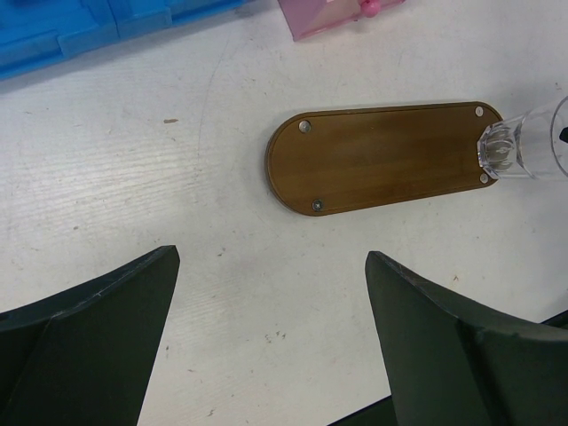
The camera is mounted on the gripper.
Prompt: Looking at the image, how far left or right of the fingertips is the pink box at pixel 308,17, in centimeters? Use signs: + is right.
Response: 2.5

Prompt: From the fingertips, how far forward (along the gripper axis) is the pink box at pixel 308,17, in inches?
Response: 10.2

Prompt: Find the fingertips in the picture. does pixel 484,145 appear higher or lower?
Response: higher

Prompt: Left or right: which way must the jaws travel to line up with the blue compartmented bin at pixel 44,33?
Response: left

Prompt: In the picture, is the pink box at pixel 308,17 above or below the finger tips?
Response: above

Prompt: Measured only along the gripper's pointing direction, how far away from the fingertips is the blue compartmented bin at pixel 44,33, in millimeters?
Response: 163

